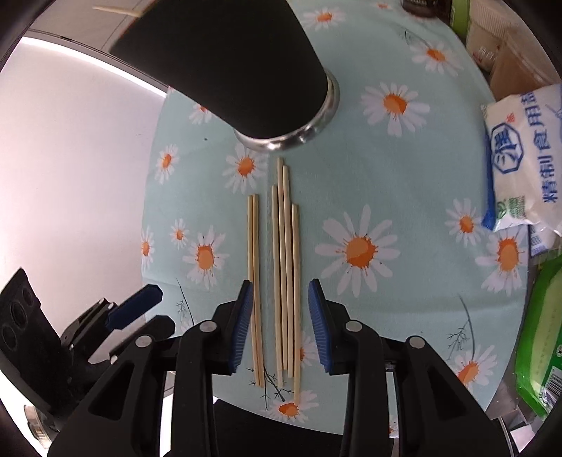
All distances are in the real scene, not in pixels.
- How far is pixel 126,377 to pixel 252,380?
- approximately 178 mm
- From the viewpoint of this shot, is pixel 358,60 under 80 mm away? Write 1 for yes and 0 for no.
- 0
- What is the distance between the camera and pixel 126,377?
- approximately 48 mm
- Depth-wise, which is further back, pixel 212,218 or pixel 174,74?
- pixel 212,218
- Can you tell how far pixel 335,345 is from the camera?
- approximately 71 mm
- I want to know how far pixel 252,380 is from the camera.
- approximately 189 mm
